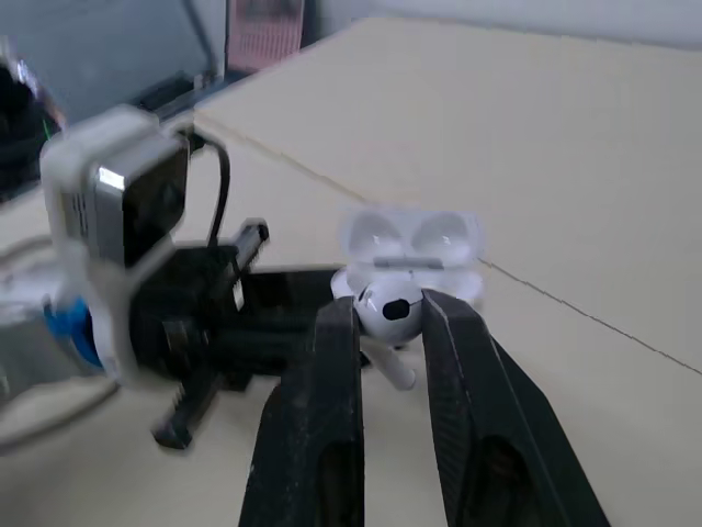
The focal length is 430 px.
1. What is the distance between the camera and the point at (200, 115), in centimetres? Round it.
approx. 62 centimetres
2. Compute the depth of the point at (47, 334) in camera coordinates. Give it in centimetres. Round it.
approx. 19 centimetres
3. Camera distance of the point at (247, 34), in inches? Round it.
approx. 37 inches
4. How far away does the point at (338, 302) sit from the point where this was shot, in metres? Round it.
approx. 0.10 metres
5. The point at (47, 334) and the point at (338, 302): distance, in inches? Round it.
approx. 6 inches
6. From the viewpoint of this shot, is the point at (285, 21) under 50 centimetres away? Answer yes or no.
no
